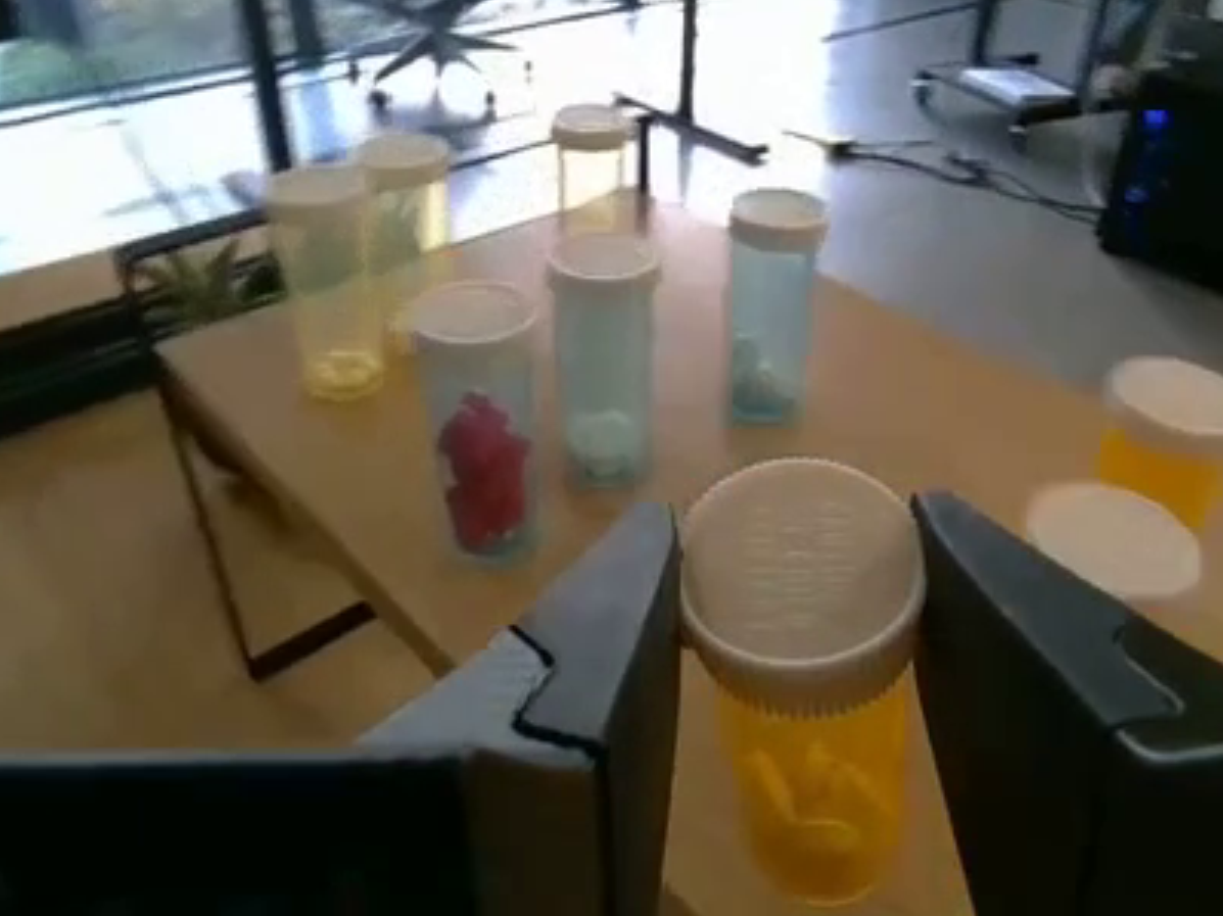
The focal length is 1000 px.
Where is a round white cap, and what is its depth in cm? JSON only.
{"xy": [777, 212], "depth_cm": 25.2}
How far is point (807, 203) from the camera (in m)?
0.259
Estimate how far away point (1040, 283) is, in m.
2.475
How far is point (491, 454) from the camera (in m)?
0.213
